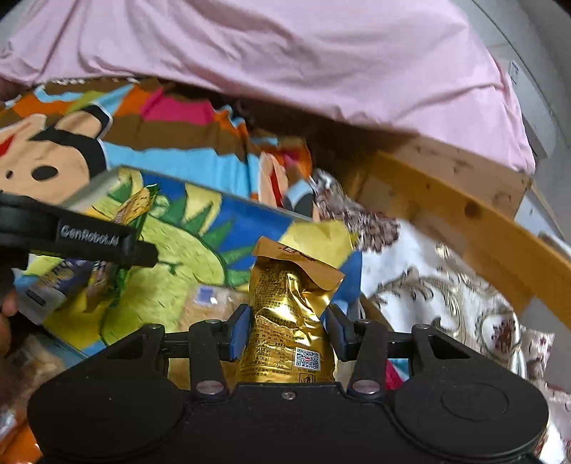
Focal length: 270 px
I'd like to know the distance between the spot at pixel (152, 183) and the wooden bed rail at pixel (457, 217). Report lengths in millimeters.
Roughly 436 millimetres.

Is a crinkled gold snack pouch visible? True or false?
true

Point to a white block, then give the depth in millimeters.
No white block in view, so I can't say.

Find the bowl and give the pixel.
I'd need a view that shows the bowl, and this one doesn't.

